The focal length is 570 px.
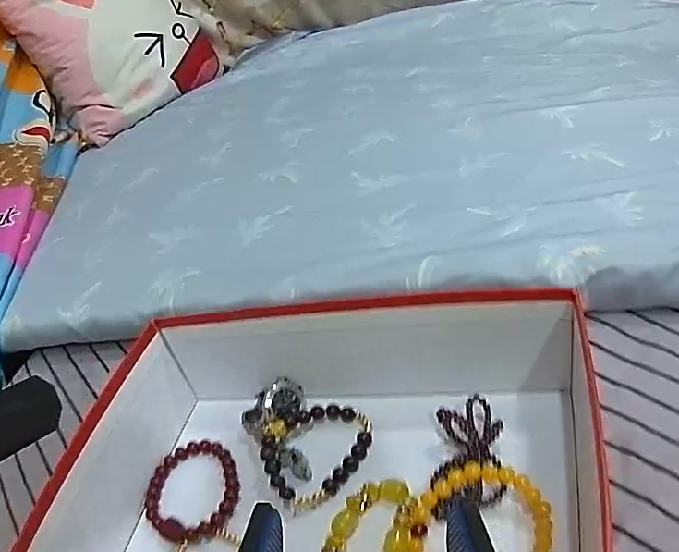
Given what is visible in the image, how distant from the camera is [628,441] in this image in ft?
0.772

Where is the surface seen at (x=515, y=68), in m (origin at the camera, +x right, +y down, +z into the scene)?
(0.208, -0.260, 0.649)

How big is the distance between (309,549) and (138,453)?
4.35 inches

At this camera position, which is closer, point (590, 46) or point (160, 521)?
point (160, 521)

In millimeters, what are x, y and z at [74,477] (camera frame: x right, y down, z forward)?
(-126, 89, 236)

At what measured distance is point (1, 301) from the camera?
457 mm

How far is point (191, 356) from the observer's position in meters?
0.322

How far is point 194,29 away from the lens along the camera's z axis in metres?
0.978

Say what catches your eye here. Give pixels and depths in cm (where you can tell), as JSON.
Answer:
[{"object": "dark red bead bracelet", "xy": [191, 489]}, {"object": "silver charm", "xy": [299, 462], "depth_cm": 26.7}, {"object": "blue quilt", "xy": [545, 175], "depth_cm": 40.3}, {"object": "pink cushion", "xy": [125, 36], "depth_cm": 83.6}, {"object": "small dark purple knot", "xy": [471, 429], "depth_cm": 25.2}]

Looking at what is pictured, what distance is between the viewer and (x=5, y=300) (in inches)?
18.02

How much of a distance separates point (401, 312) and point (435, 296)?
0.062ft

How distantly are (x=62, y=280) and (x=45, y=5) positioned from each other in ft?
1.898

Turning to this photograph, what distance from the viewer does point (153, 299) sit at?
15.32 inches

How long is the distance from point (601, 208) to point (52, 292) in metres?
0.432

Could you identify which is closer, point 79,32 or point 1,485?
point 1,485

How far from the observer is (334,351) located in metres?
0.294

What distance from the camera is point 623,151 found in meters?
0.415

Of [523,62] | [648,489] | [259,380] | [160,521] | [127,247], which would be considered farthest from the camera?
[523,62]
